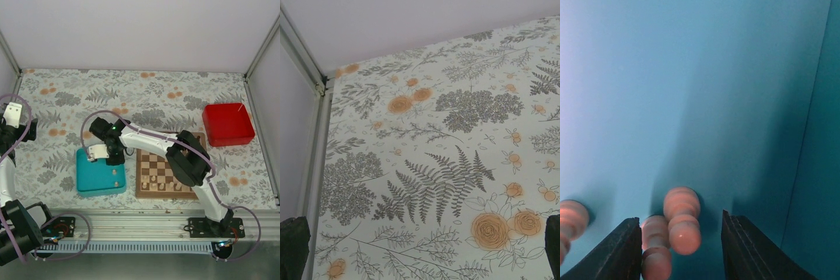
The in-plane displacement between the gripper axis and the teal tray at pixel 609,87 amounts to 3.0 centimeters left and 5.0 centimeters up.
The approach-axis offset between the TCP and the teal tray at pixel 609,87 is 2.1 centimeters.
